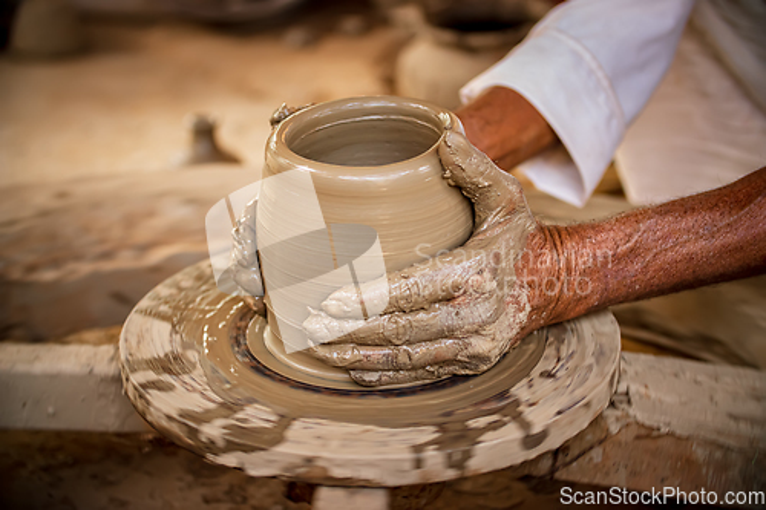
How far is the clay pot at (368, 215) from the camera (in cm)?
71.0
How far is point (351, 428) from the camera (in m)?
0.707
